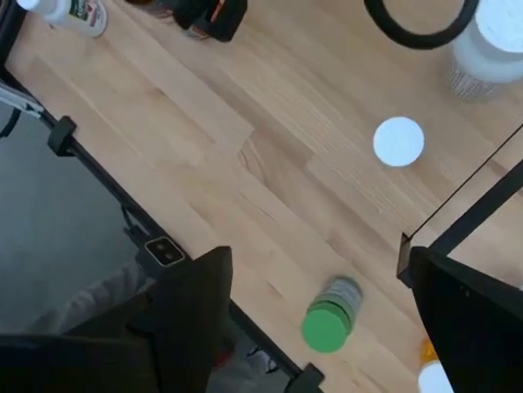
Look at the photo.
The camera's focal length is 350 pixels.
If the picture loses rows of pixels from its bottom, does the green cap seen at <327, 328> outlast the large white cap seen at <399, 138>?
no
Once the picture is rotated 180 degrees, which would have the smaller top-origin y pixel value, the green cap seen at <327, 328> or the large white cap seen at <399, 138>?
the green cap
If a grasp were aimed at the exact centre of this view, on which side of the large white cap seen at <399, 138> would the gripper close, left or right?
left
